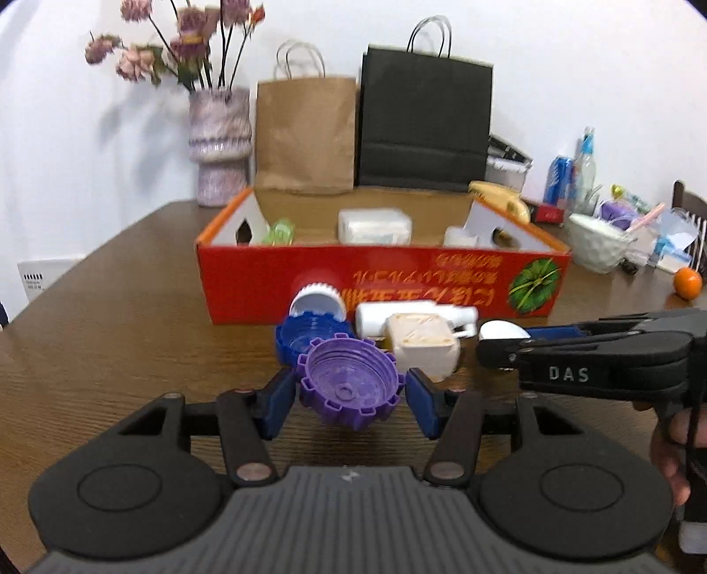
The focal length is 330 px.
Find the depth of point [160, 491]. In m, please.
It's about 0.047 m away.
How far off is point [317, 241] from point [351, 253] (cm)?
Just about 20.7 cm.
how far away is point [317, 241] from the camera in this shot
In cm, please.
It's roughly 43.5 cm from the lens.
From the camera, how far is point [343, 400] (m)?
The depth is 0.148 m.
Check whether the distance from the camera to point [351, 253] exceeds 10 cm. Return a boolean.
True
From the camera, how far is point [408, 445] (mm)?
It's about 168 mm away.
